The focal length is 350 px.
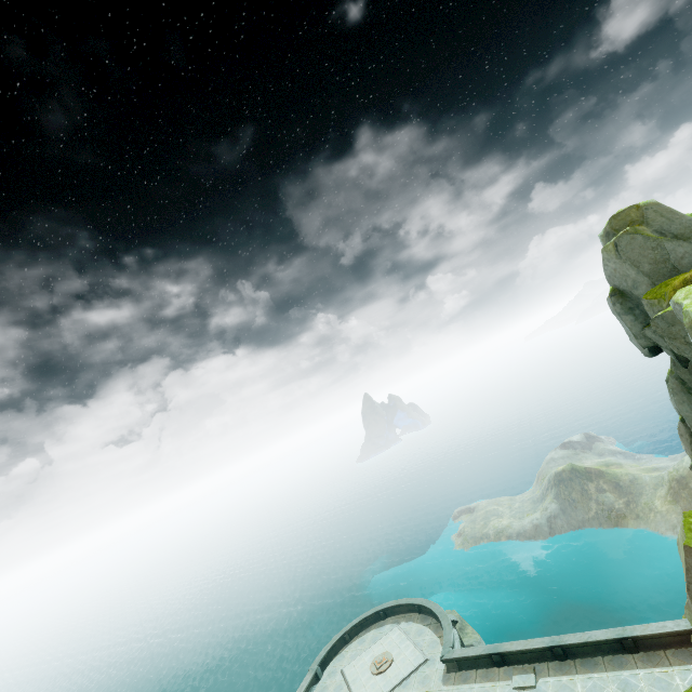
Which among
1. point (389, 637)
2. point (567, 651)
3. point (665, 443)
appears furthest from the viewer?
point (665, 443)

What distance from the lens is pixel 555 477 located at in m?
54.3

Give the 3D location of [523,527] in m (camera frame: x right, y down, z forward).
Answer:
(27.68, 28.18, 53.84)

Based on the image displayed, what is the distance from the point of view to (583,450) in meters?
64.8

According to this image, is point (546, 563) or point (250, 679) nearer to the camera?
point (546, 563)

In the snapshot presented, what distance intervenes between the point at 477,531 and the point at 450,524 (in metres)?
12.2

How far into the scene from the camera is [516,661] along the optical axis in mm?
21344

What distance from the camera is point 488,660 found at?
2205cm

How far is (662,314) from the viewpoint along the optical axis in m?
10.8

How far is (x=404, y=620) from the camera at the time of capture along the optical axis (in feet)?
99.5

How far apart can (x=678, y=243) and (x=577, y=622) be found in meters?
48.2

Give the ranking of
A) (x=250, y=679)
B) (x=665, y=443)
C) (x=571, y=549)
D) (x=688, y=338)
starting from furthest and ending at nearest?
1. (x=665, y=443)
2. (x=250, y=679)
3. (x=571, y=549)
4. (x=688, y=338)

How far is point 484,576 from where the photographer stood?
5197cm

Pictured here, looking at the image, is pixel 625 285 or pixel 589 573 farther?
pixel 589 573

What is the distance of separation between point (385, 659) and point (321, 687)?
19.1 ft

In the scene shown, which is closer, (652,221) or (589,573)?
(652,221)

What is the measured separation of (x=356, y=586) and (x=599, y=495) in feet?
167

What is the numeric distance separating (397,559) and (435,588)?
2351 centimetres

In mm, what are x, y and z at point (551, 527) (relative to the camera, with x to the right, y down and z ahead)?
(30231, 26581, 50781)

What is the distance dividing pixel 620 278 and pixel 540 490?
59.1 metres

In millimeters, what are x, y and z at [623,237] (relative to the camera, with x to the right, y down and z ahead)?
(11335, -4441, 14141)

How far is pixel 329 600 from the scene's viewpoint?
7412 centimetres

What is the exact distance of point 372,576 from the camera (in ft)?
236
